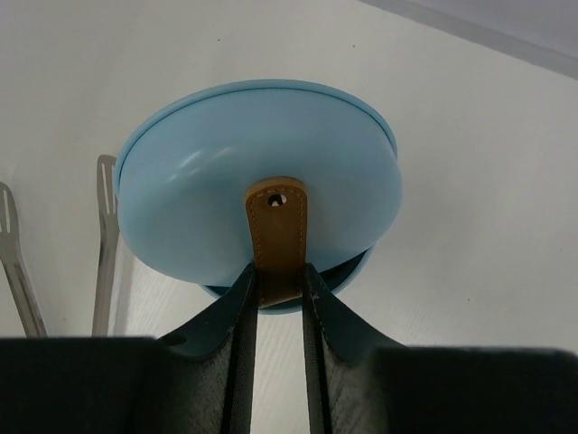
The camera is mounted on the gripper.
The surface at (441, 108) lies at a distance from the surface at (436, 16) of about 0.090 m.
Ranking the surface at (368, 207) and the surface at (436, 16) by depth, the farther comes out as the surface at (436, 16).
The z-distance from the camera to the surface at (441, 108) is 0.320 m.
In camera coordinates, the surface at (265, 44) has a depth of 0.342 m.
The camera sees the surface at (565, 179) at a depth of 0.304 m.
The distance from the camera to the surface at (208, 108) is 0.117 m.
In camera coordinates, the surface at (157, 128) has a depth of 0.122 m.
